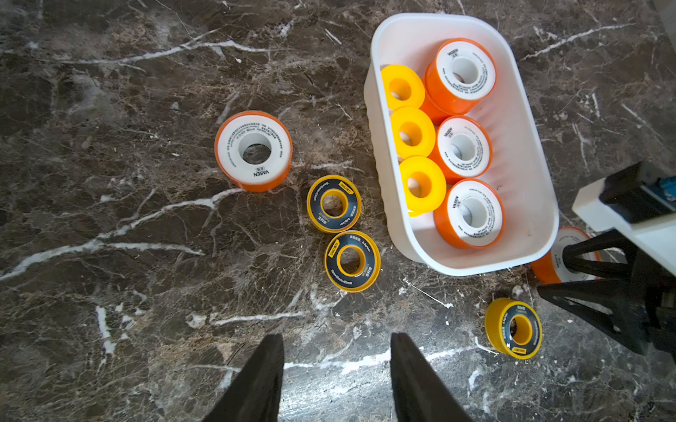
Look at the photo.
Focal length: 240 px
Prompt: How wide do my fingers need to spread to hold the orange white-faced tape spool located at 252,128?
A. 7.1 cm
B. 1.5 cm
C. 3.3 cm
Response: A.

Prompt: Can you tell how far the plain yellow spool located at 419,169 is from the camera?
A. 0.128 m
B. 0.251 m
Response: B.

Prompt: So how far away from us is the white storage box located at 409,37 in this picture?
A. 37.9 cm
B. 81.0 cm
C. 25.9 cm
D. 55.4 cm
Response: C.

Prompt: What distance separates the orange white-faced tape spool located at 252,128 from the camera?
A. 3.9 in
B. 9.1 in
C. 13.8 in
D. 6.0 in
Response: B.

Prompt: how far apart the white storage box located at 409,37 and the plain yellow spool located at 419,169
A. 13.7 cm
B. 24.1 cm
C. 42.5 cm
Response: A.

